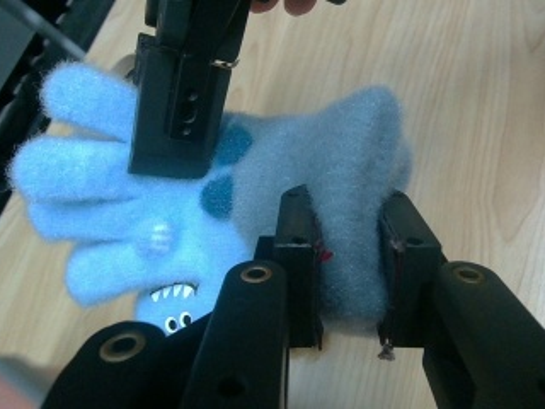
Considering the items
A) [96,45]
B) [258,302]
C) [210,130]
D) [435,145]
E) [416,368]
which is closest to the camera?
[258,302]

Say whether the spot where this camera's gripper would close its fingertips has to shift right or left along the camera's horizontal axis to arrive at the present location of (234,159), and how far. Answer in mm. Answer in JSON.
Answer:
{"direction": "left", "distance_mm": 31}

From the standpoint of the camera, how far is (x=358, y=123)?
8.7 cm

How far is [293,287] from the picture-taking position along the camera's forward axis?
7.3 cm

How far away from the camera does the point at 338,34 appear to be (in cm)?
29.9

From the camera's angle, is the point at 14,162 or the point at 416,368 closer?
the point at 14,162

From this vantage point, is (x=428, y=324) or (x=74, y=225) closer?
(x=428, y=324)

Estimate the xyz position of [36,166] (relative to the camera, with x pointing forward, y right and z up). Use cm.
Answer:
(11.9, -7.1, 1.2)

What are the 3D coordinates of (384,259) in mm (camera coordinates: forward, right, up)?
(78, 24, -12)

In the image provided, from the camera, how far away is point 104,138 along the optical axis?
0.426ft

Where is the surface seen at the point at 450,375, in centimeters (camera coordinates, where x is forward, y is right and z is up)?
(6.1, 3.1, -3.0)

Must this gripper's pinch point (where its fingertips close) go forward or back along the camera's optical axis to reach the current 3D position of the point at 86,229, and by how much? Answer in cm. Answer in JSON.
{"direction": "forward", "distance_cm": 1.8}

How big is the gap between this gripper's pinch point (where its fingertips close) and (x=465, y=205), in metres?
0.131

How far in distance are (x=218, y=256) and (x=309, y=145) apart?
39 mm

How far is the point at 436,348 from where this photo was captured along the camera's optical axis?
0.067 meters

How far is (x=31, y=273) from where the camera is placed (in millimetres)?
364

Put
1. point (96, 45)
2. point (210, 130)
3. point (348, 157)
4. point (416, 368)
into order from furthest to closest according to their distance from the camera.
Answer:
point (96, 45)
point (416, 368)
point (210, 130)
point (348, 157)

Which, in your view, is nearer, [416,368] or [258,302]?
[258,302]

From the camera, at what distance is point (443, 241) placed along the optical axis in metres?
0.204

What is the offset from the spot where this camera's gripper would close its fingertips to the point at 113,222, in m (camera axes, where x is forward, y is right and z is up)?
(0.019, -0.074, 0.001)

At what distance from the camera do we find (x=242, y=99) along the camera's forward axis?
12.66 inches

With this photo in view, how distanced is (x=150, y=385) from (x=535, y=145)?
0.760ft

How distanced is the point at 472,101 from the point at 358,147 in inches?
7.29

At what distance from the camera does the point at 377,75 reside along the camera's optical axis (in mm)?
267

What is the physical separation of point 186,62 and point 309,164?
0.138 ft

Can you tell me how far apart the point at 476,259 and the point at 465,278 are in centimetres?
14.9

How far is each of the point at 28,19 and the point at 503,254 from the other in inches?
68.11
